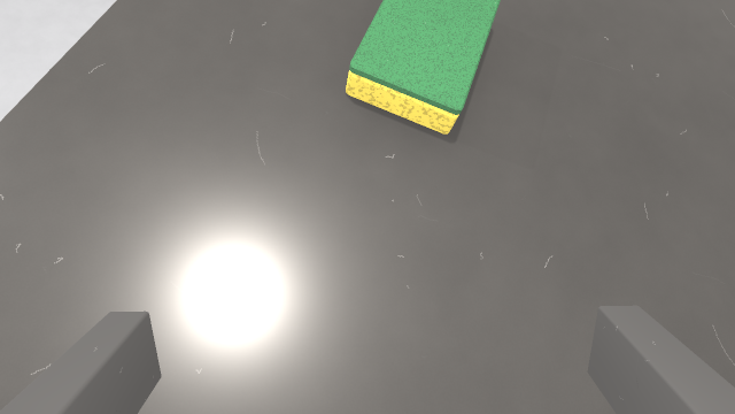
What's the difference between how far the sponge near (422, 58) is and how far the surface at (196, 398) is from the camera? Use a full sentence.
Answer:
The difference in camera distance, the sponge near (422, 58) minus the surface at (196, 398), is 6.4cm.
The surface at (136, 43) or the surface at (656, 21): which one is nearer the camera? Use a full sentence.
Answer:
Out of the surface at (136, 43) and the surface at (656, 21), closest to the camera is the surface at (136, 43).
Determine whether the surface at (40, 349) is located at a distance greater than 27cm from the camera. Return a boolean.
Answer:
False
